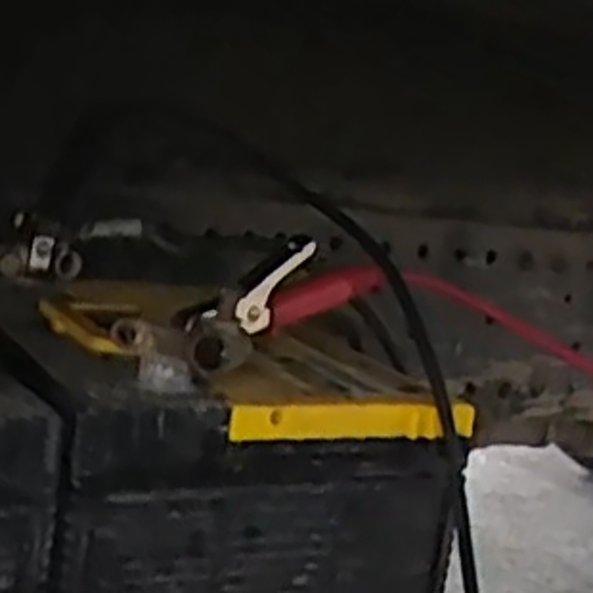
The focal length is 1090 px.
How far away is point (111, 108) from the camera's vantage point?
0.708 metres

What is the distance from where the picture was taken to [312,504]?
0.424m

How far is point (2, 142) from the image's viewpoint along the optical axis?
70.0 centimetres

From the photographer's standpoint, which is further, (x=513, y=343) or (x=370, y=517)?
(x=513, y=343)

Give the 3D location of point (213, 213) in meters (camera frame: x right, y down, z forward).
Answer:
(-0.059, -0.059, 0.775)

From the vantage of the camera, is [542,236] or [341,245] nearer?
[341,245]

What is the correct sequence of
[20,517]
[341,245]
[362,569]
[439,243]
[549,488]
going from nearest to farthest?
[20,517]
[362,569]
[341,245]
[439,243]
[549,488]

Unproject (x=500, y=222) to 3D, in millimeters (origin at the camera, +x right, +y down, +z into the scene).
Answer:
(177, -64, 950)

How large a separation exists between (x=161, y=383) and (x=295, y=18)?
0.431 m

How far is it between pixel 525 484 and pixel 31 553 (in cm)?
259.4

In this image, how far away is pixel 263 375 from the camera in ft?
1.496

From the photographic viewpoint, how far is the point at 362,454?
1.416 ft

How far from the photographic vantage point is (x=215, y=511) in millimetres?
404

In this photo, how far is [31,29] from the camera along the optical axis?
67.1 cm

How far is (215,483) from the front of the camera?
402mm

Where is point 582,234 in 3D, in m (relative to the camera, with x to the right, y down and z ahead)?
(0.255, -0.055, 0.972)

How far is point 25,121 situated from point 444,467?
385 mm

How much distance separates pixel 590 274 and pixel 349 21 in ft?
1.125

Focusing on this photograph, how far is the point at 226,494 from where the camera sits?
15.93 inches

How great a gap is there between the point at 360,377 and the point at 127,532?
13.3 cm

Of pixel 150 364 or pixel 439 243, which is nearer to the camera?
pixel 150 364

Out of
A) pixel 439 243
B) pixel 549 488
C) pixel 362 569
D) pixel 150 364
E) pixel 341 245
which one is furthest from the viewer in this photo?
pixel 549 488

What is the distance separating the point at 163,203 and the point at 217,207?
4.1 centimetres
